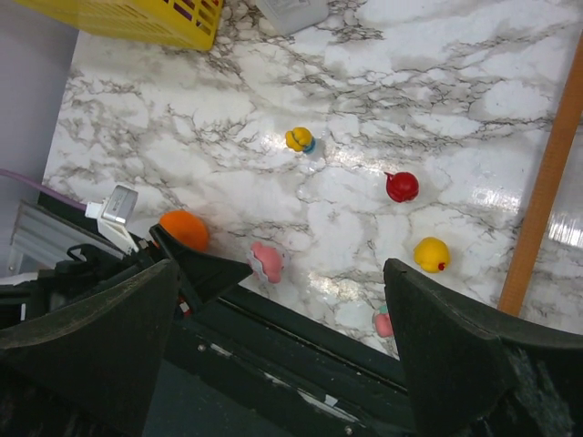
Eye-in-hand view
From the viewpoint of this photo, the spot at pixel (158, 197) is 58 cm away.
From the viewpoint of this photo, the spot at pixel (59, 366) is 7 cm away.
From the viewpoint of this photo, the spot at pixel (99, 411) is 9 cm away.
